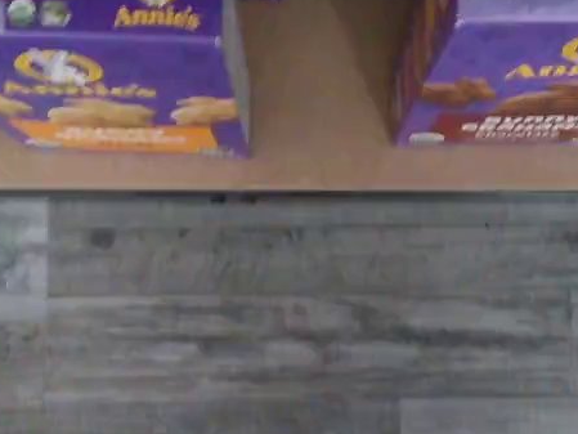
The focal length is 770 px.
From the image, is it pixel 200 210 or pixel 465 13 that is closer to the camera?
pixel 465 13

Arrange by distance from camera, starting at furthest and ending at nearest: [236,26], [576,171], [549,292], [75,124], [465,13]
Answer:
1. [549,292]
2. [576,171]
3. [75,124]
4. [236,26]
5. [465,13]

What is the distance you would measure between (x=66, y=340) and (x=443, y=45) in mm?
352

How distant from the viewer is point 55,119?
404mm

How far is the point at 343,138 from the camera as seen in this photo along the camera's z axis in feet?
1.64

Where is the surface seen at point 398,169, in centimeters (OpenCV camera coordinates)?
(7.0, -3.1, 49.6)

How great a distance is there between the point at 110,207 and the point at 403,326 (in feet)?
0.74

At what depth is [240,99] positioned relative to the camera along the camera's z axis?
15.82 inches

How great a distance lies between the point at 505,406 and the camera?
21.20 inches

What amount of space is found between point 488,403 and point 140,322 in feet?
0.83

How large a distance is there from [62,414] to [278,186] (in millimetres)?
222

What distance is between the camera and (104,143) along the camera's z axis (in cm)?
45.3

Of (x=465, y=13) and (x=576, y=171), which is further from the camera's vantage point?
(x=576, y=171)

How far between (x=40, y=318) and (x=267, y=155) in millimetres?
202

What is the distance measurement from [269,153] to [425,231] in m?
0.14

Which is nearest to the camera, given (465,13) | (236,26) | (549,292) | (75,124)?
(465,13)

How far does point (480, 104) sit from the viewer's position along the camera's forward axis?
403 millimetres

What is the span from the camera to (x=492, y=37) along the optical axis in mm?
315

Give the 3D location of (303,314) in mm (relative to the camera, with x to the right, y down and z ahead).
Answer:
(10, 70, 551)

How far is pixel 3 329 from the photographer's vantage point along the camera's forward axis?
1.809 ft

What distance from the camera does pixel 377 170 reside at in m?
0.50

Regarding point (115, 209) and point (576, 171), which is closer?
point (576, 171)

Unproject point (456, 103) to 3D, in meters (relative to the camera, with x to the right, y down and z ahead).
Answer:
(0.087, -0.058, 0.401)
